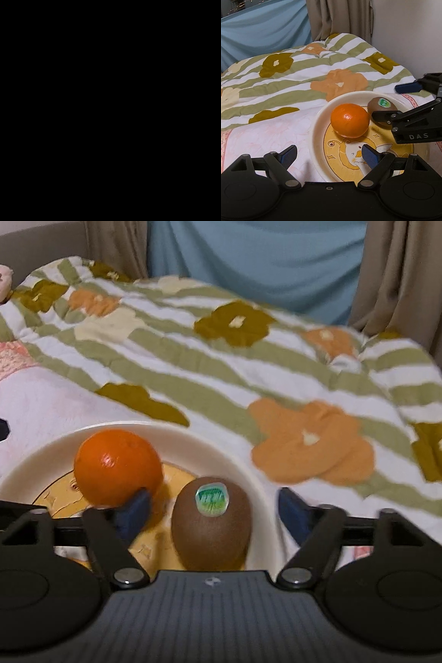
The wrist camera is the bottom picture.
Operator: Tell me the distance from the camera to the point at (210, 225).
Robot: 113.5 cm
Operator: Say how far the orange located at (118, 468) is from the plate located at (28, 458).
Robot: 8.5 cm
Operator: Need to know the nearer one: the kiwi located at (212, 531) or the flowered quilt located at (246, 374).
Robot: The kiwi
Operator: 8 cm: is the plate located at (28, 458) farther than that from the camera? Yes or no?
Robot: Yes
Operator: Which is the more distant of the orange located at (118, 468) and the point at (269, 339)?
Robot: The point at (269, 339)
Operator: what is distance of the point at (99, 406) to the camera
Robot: 29.0 cm
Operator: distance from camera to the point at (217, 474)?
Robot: 20.9 cm
